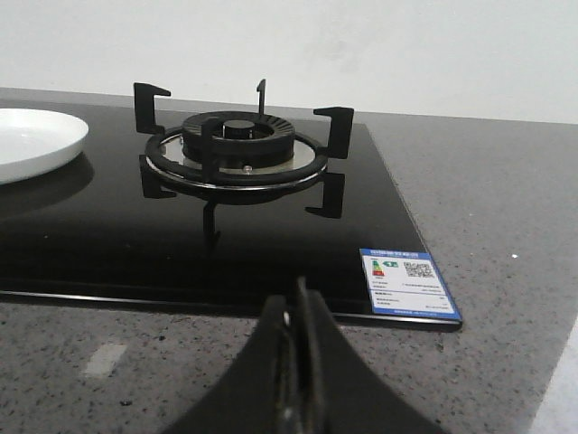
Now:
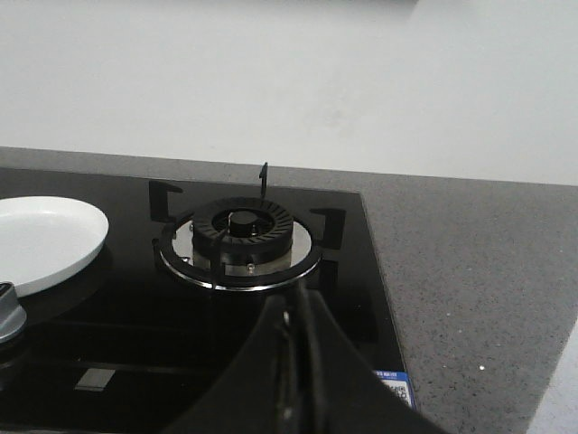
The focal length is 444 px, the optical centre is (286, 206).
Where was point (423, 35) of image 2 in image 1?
out of view
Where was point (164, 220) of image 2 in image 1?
[152, 130]
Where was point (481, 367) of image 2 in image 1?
[514, 255]
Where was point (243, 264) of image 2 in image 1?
[239, 167]
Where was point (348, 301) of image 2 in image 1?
[357, 200]
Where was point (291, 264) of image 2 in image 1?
[293, 168]
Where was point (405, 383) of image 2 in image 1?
[428, 261]
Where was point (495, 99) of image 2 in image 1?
[508, 28]
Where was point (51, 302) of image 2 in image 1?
[19, 194]
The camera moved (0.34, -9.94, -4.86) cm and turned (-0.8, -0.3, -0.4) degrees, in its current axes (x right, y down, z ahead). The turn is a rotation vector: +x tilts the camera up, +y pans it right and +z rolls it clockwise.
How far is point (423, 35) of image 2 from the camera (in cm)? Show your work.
In image 1: out of view, so can't triangulate
Depth ~ 64.8 cm
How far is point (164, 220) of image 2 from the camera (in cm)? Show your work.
In image 1: (152, 130)
Lens distortion: small
With the camera's turn undone = (152, 130) rotated by (0.8, 0.3, 0.4) degrees = (155, 123)
Parallax in y = 123 - 220 = -97 px
Pixels from centre = 123 - 206 = -83 px
Depth = (focal length * move down - pixels from centre * move ahead) / parallax = (444 * (-9.94) - (-83) * (-4.86)) / (-97) = (-4413.36 - 403.38) / (-97) = -4816.74 / (-97) = 49.7 cm
